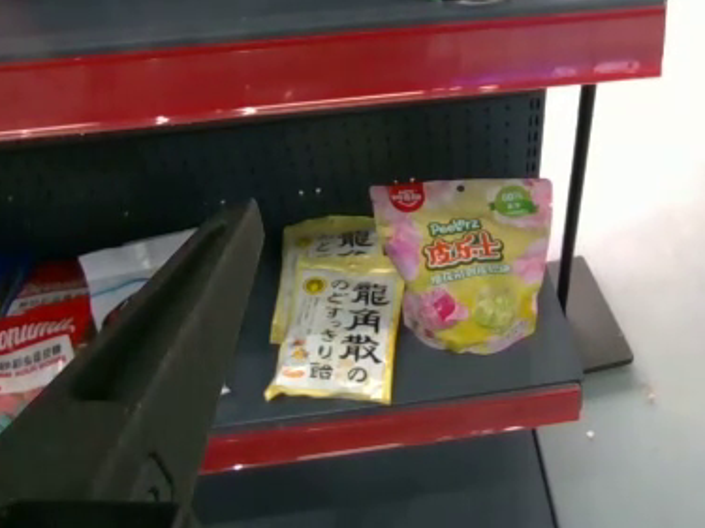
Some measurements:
**Which object lies further away from the lens, the spot at 217,21 or the spot at 632,158?
(1) the spot at 217,21
(2) the spot at 632,158**
(2)

**How distant is the spot at 29,196 from the spot at 217,21?
(1) 84.4 cm
(2) 37.6 cm
(3) 56.3 cm**
(3)

**What is the depth value of the spot at 29,196?
(1) 82.4 cm
(2) 138.4 cm**
(1)

**camera to the spot at 318,282 distance pls
(1) 76.1 cm
(2) 48.6 cm**
(1)

